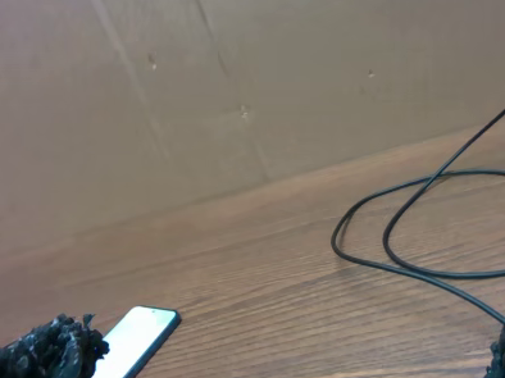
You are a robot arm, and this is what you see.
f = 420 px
(1) If the gripper moves 10 centimetres in the direction it points, is it still short of the phone, or not? Write 1 for yes and 0 for no.
Solution: 1
(2) To grab the phone, do I steer left or right? Tell me briefly.
Solution: I'm going with left.
